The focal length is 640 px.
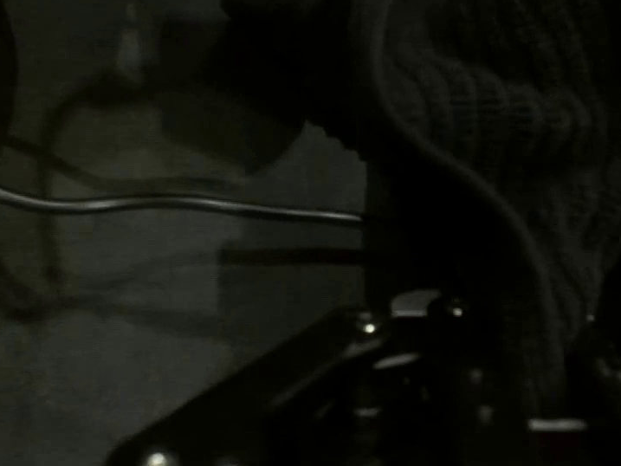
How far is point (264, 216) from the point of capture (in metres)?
0.219

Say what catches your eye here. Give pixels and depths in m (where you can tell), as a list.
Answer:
- cloth (564, 114)
- counter (106, 391): 0.229 m

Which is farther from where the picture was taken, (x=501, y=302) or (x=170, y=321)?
(x=170, y=321)

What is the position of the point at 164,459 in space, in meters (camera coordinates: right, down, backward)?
(-0.019, 0.030, -0.088)

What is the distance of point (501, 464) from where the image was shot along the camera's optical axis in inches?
2.98

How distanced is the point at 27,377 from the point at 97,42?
0.405ft

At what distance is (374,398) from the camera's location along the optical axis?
0.399 ft

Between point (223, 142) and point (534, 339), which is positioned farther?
point (223, 142)

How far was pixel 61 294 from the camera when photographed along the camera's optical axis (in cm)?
23.5

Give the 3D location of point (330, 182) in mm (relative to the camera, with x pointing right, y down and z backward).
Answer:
(7, -17, -214)

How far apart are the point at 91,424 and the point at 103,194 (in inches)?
3.19

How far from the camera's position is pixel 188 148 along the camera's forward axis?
22.7 centimetres

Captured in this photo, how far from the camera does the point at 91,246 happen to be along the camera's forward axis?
9.20 inches

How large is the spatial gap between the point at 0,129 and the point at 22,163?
0.053ft

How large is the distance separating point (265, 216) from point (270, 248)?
11 mm

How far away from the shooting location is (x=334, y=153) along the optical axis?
21.4 centimetres

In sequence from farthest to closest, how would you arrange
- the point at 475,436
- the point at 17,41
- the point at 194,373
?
the point at 17,41 > the point at 194,373 > the point at 475,436

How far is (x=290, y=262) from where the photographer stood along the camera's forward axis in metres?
0.216
